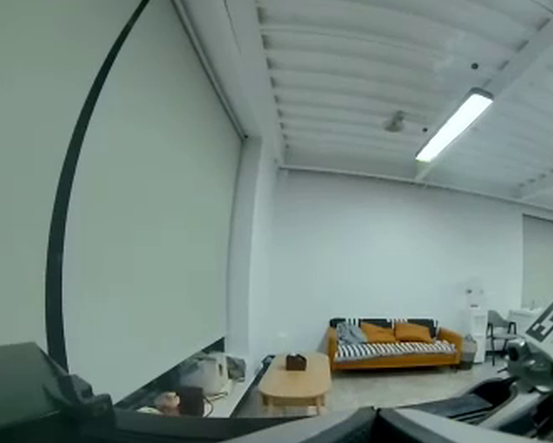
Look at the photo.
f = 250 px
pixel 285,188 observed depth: 3.88 m
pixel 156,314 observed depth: 1.43 m
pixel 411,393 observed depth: 1.98 m
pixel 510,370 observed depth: 0.16 m
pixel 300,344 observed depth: 3.33 m
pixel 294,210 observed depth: 3.79 m
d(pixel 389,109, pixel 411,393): 3.08 m
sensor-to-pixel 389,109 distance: 2.48 m
